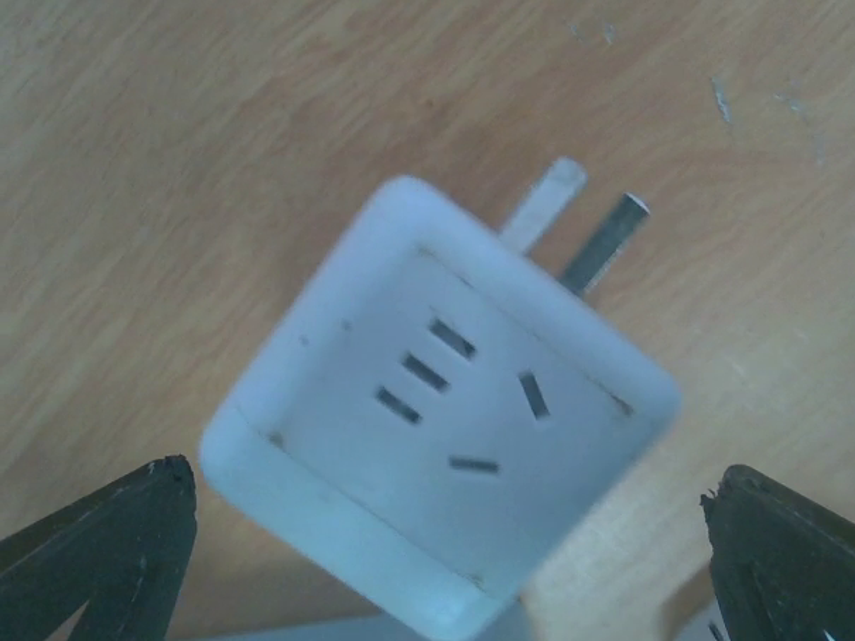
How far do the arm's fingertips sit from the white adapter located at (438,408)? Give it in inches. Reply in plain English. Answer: Right now, the white adapter located at (438,408) is 1.0 in from the gripper tips.
